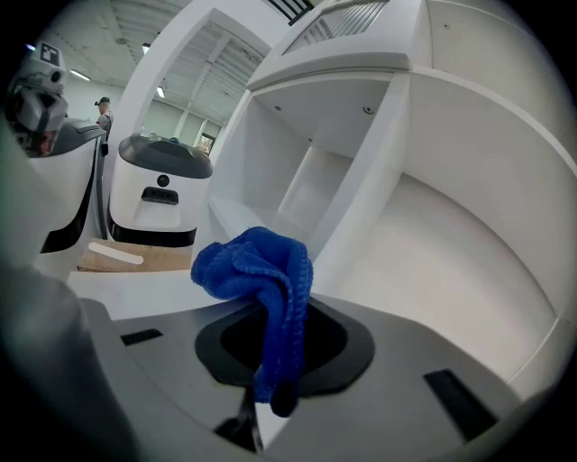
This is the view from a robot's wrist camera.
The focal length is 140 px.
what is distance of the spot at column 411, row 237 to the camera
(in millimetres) Around 227 mm.
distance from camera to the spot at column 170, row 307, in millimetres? Around 240 mm.
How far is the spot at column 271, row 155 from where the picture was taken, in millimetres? Around 318 mm.
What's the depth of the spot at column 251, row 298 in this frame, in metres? Around 0.090 m.
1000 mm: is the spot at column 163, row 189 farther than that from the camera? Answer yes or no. No.
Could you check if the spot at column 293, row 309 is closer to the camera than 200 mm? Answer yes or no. Yes.
